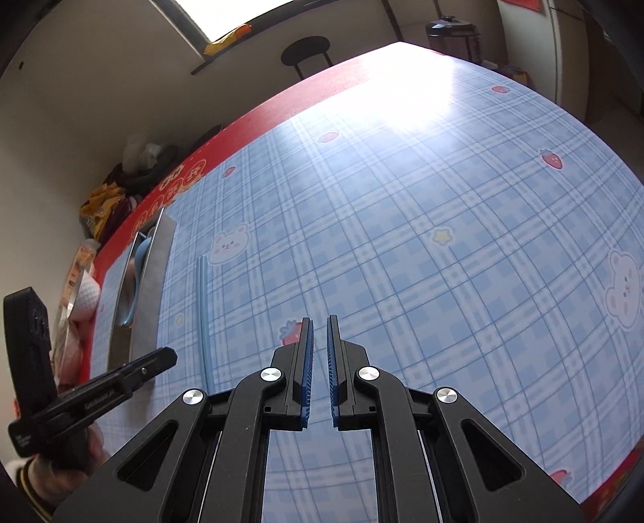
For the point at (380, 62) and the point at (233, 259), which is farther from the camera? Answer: The point at (380, 62), it's more distant.
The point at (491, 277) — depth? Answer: Estimated at 5.5 inches.
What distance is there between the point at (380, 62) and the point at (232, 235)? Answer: 18.3 inches
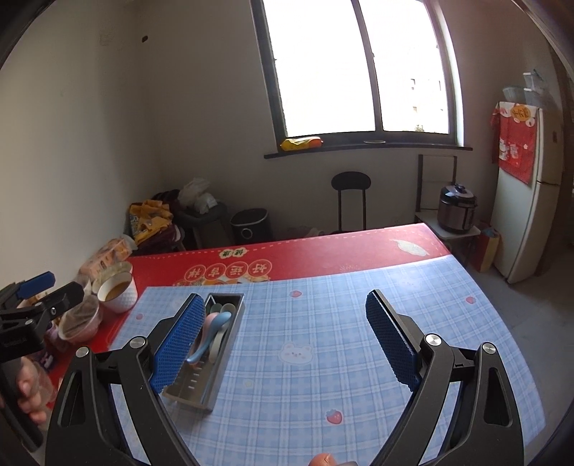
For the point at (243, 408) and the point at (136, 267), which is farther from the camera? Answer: The point at (136, 267), it's more distant.
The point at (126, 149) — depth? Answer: Estimated at 39.5 inches.
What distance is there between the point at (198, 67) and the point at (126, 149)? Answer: 27.0 inches
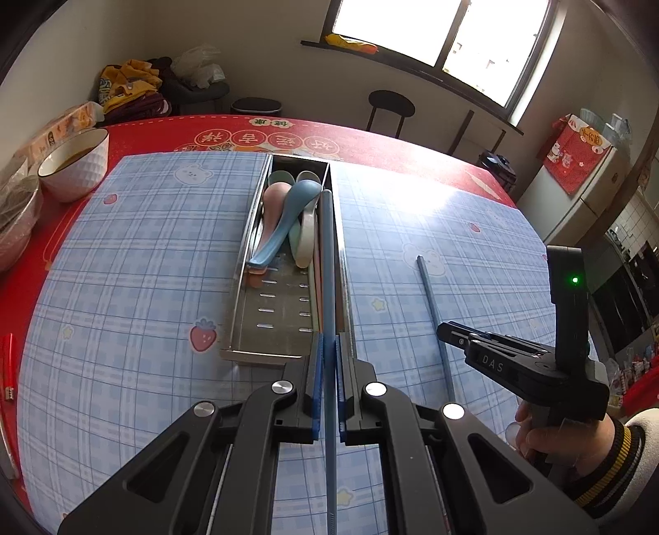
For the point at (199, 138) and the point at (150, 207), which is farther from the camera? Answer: The point at (199, 138), it's more distant.
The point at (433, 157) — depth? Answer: Estimated at 23.2 inches.
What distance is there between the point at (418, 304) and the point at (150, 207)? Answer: 14.0 inches
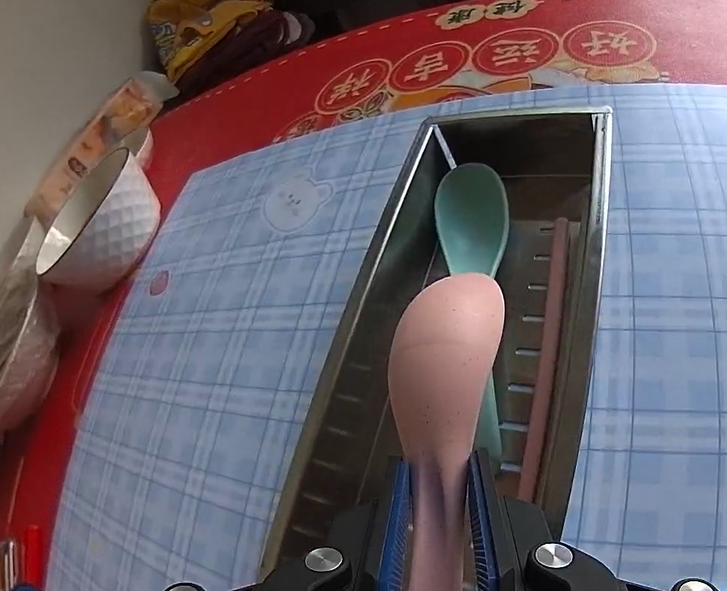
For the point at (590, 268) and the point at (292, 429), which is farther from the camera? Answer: The point at (292, 429), it's more distant.
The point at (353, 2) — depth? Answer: Estimated at 32.4 inches.
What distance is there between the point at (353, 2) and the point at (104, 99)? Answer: 20.2 inches
